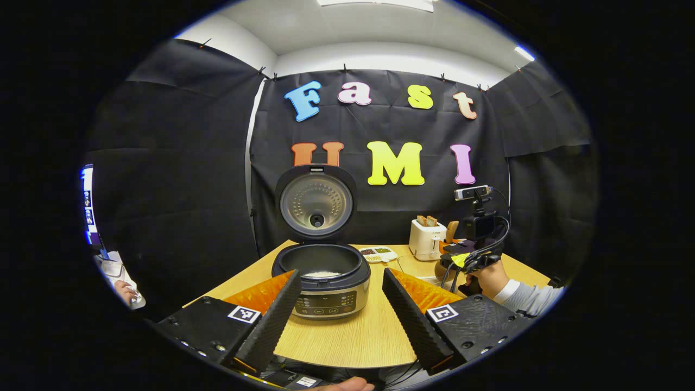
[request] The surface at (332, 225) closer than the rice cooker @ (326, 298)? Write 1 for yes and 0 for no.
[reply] 0
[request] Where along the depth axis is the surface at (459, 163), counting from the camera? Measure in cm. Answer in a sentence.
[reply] The camera sees the surface at (459, 163) at a depth of 86.7 cm.
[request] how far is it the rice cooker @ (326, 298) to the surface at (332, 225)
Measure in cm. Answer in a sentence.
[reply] The estimated distance from the surface at (332, 225) to the rice cooker @ (326, 298) is 25.0 cm.
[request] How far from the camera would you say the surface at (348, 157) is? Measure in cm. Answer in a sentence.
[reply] The surface at (348, 157) is at a depth of 96.1 cm.
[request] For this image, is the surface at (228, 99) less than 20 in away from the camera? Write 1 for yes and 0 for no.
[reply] 0
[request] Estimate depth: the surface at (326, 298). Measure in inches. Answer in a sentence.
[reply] The surface at (326, 298) sits 10.8 in from the camera.
